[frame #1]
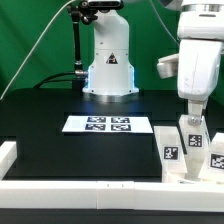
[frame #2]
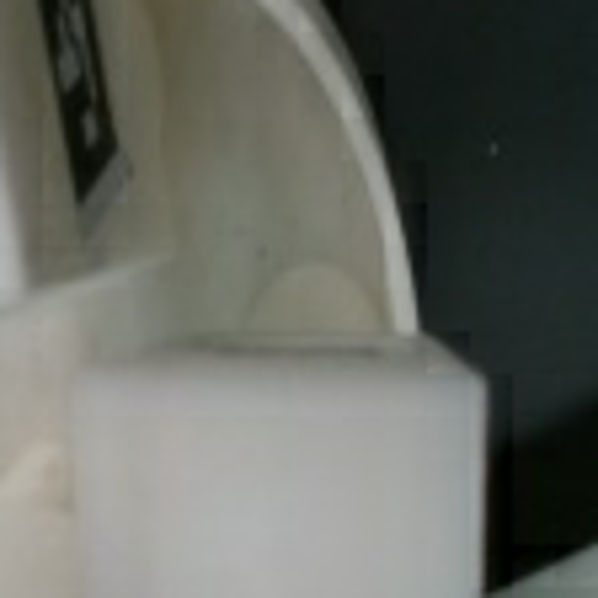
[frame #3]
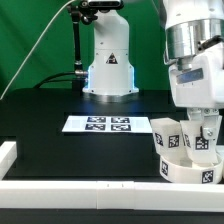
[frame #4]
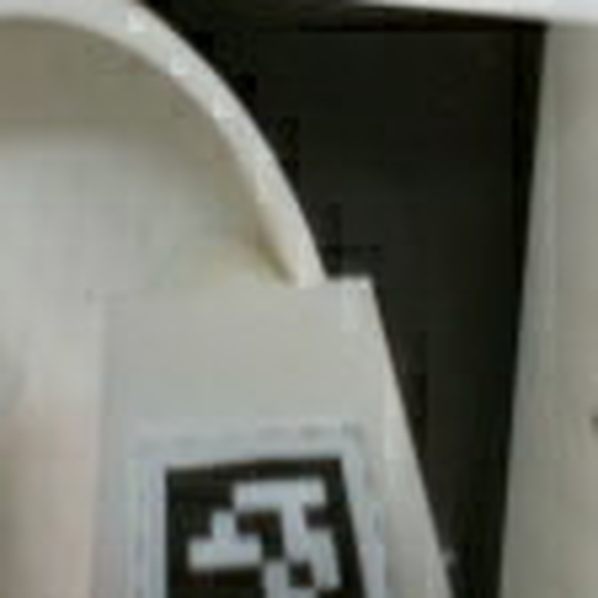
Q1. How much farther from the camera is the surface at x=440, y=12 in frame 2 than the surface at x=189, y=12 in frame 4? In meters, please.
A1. 0.021 metres

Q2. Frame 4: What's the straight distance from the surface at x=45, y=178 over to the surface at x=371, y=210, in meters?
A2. about 0.058 metres

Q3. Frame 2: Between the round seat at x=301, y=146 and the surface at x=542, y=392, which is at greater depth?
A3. the surface at x=542, y=392

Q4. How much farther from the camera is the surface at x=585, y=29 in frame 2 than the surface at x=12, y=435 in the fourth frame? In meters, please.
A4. 0.023 metres

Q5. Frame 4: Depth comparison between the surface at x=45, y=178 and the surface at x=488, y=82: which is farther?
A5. the surface at x=488, y=82

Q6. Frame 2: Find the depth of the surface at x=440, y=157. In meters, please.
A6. about 0.166 metres

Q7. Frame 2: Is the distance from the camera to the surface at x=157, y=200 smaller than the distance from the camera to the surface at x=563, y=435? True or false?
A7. true

